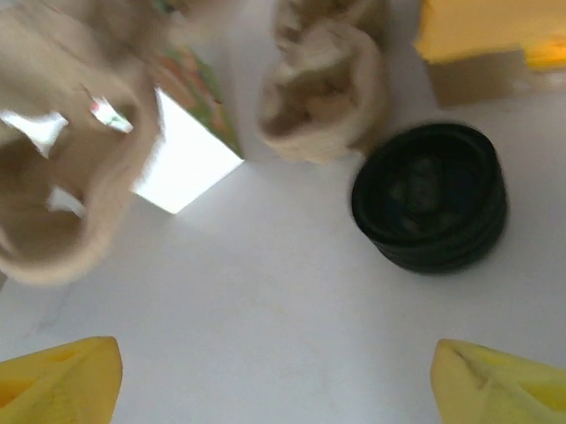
Query: Which one is farther, camera-wise: the spot at pixel (399, 138) or the spot at pixel (180, 327)?
Result: spot at pixel (180, 327)
Query: Tell me the distance between the camera and the spot at pixel (194, 252). (in centimetres) Roughly is fine.
Result: 41
Query: From where this photo was taken, how far away is the spot at pixel (106, 193)? (in centimetres) Roughly is fine.
Result: 15
